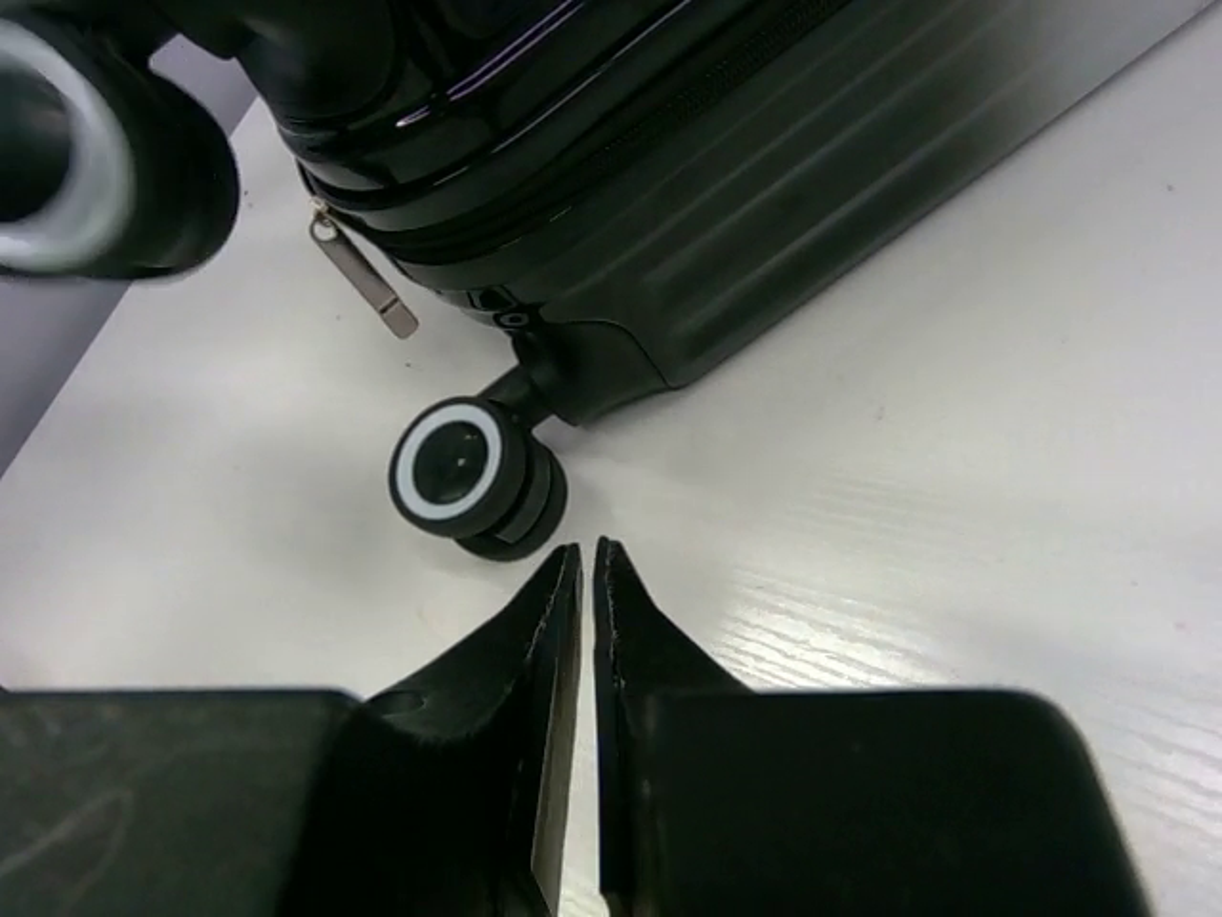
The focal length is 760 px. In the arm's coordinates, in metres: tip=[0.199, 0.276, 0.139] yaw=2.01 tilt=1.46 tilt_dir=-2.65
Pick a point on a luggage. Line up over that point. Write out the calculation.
Luggage: at (631, 182)
Going straight down, the gripper lands at: (769, 705)
Error right in the picture ≈ 0.009 m, ignoring height (the point only appears left of the landing spot because of the viewpoint)
Error up in the picture ≈ 0.116 m
Picture right, in the arm's axes = (cos(yaw), sin(yaw)) = (cos(2.01), sin(2.01)) = (-0.425, 0.905)
Picture up, in the arm's axes = (-sin(yaw), cos(yaw)) = (-0.905, -0.425)
Move = error right * picture right + error up * picture up = 0.009 * (-0.425, 0.905) + 0.116 * (-0.905, -0.425) = (-0.109, -0.041) m
Goal = tip + move = (0.199, 0.276) + (-0.109, -0.041) = (0.090, 0.235) m
Distance to move = sqrt((-0.109)^2 + (-0.041)^2) = 0.116 m
Lined up before the move (within 0.02 m)? 0.116 >= 0.02, so no
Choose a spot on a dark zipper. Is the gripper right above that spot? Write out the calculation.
Dark zipper: at (728, 58)
Going straight down, the gripper lands at: (769, 705)
Error right in the picture ≈ 0.045 m, ignoring height (the point only appears left of the landing spot because of the viewpoint)
Error up in the picture ≈ 0.131 m
Picture right, in the arm's axes = (cos(yaw), sin(yaw)) = (cos(2.01), sin(2.01)) = (-0.425, 0.905)
Picture up, in the arm's axes = (-sin(yaw), cos(yaw)) = (-0.905, -0.425)
Move = error right * picture right + error up * picture up = 0.045 * (-0.425, 0.905) + 0.131 * (-0.905, -0.425) = (-0.138, -0.015) m
Goal = tip + move = (0.199, 0.276) + (-0.138, -0.015) = (0.061, 0.261) m
Distance to move = sqrt((-0.138)^2 + (-0.015)^2) = 0.139 m
Lined up (within 0.02 m)? 0.139 >= 0.02, so no
